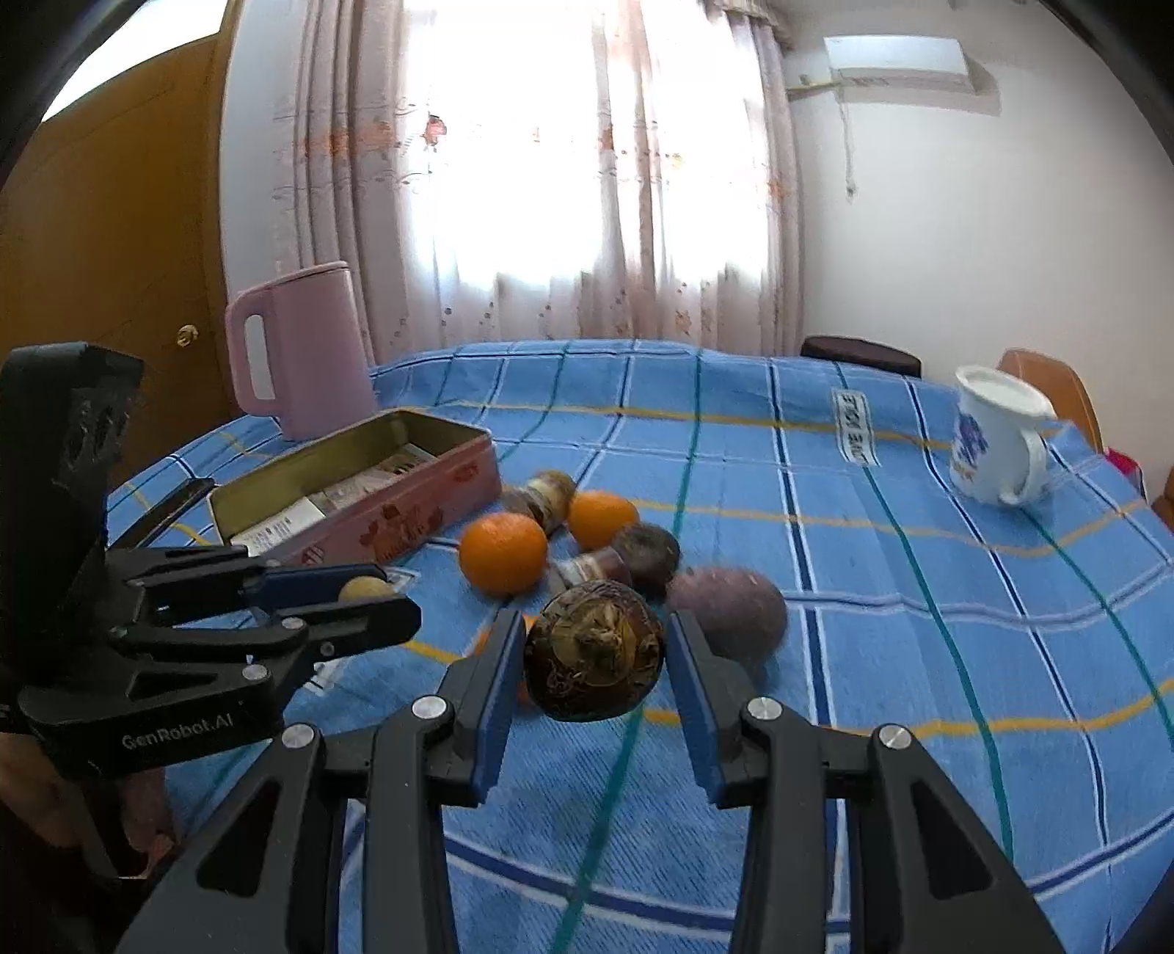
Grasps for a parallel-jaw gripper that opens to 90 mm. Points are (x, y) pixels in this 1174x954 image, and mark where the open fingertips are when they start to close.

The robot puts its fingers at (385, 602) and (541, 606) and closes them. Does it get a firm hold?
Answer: No

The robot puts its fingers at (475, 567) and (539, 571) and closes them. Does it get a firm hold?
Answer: No

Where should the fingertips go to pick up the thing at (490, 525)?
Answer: [[448, 565], [571, 573]]

